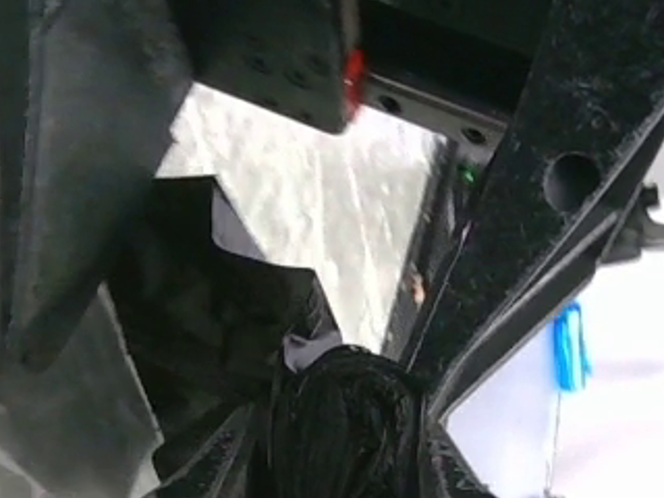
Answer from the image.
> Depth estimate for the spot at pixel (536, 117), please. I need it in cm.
11.4cm
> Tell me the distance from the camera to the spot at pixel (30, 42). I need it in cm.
14.5cm
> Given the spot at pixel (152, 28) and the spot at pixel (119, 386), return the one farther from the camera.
the spot at pixel (119, 386)
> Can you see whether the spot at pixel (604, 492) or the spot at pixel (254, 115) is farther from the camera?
the spot at pixel (604, 492)
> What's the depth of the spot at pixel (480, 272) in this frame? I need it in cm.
12.7cm
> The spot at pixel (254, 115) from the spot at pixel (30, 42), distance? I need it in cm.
17.7cm
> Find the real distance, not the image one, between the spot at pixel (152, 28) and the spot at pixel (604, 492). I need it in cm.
110.2cm
